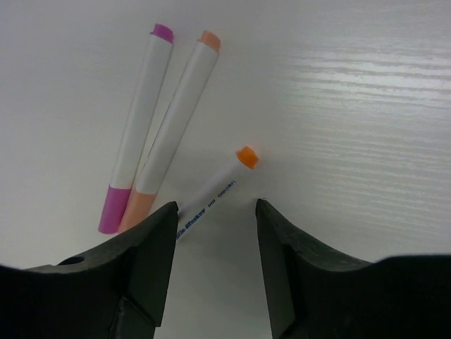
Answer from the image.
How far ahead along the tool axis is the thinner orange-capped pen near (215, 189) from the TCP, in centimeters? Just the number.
0.7
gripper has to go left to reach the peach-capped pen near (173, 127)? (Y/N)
Y
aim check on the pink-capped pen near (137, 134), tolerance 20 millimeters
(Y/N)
N
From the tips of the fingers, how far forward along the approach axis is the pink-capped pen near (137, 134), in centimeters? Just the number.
3.3
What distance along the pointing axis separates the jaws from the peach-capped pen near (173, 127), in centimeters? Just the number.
3.0
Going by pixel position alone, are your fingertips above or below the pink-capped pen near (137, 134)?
below
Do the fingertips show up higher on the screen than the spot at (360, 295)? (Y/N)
Y
